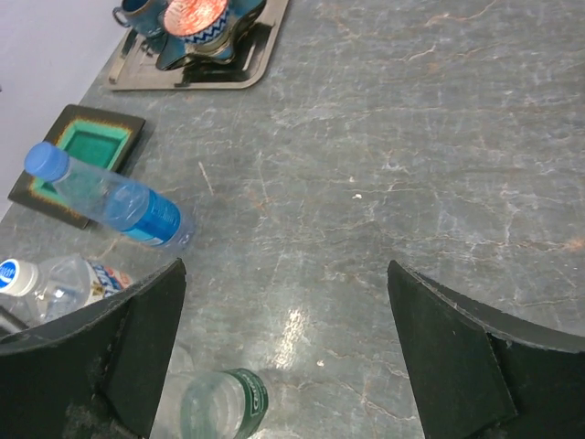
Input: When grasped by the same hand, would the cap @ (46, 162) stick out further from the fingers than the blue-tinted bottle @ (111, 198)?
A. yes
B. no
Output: B.
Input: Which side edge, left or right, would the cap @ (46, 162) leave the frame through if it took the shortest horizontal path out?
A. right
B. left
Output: B.
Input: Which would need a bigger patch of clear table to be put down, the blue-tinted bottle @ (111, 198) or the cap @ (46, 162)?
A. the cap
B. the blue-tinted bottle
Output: B.
